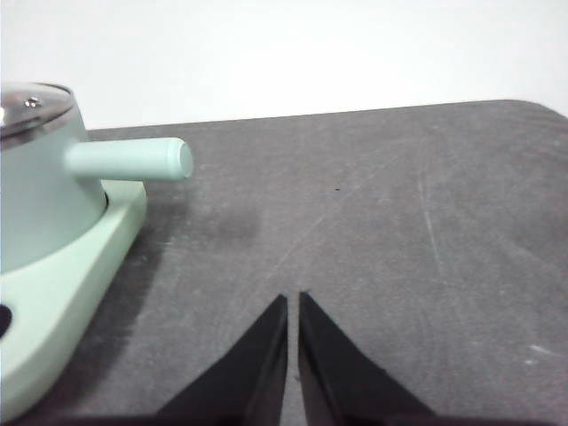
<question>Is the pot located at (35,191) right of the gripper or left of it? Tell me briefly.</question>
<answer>That's left.</answer>
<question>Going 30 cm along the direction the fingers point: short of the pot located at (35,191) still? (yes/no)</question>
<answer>No.</answer>
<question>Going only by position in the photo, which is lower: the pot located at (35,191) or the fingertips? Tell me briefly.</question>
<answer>In the photo, the fingertips appear lower than the pot located at (35,191).</answer>
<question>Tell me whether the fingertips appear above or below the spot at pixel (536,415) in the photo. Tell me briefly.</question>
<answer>The fingertips appear above the spot at pixel (536,415) in the photo.</answer>
